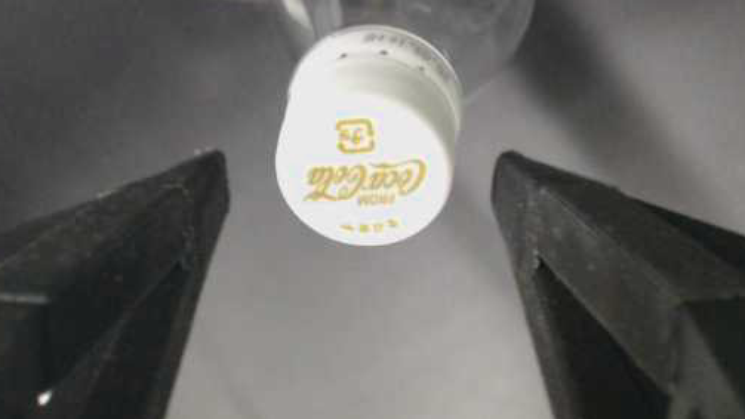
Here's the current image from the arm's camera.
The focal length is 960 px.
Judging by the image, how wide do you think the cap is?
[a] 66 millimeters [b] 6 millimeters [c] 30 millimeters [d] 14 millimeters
c
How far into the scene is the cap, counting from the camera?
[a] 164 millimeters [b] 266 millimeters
a
